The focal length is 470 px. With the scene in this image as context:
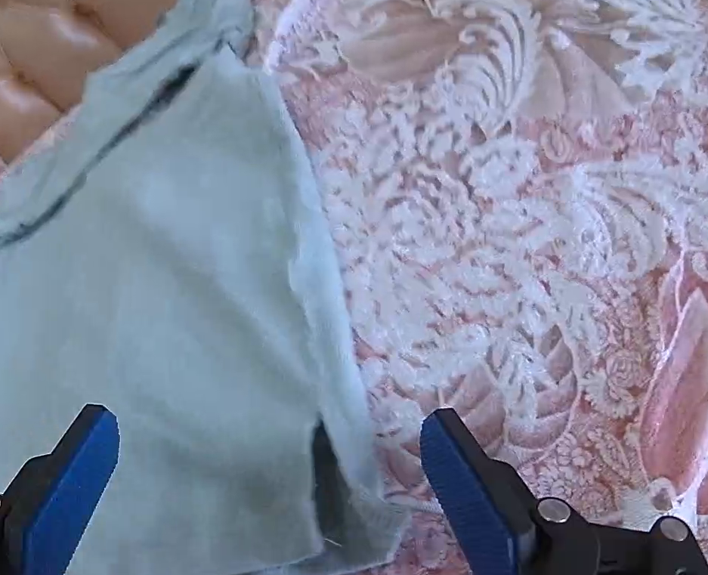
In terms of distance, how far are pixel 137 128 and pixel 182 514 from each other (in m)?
0.247

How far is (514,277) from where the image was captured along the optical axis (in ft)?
0.430

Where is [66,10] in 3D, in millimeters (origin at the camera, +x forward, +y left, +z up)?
(416, 336, 350)

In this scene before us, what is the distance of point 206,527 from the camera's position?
136 mm

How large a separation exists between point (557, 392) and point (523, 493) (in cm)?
4.6

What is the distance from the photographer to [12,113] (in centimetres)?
49.1

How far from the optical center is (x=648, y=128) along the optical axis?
0.413ft

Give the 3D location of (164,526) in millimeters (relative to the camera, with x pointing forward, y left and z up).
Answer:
(142, 65, -88)

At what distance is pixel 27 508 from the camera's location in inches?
2.26

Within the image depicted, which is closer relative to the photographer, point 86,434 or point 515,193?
point 86,434

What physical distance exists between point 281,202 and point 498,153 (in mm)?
80

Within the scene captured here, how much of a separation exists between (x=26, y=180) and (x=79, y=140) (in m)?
0.114

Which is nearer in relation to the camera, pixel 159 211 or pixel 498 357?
pixel 498 357

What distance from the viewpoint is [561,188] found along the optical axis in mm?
134

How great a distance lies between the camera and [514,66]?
0.159 meters

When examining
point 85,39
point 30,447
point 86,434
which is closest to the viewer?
point 86,434

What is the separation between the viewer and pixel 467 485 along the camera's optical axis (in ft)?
0.278

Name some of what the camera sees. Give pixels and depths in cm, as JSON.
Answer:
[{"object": "small side slit", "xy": [329, 482], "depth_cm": 12.9}]
